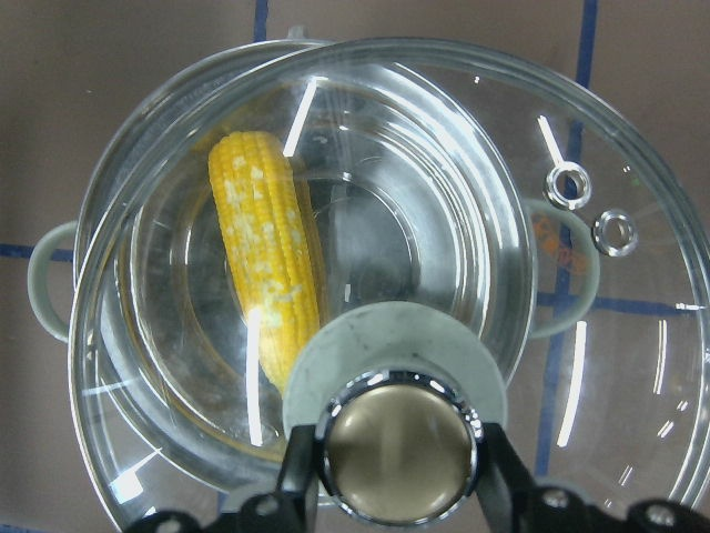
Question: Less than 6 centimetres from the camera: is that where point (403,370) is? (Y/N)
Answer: N

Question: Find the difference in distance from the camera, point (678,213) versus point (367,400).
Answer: 4.6 centimetres

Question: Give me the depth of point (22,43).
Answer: 40.8 centimetres

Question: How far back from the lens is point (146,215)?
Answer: 19.9 centimetres

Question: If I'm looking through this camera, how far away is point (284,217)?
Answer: 27.0 centimetres

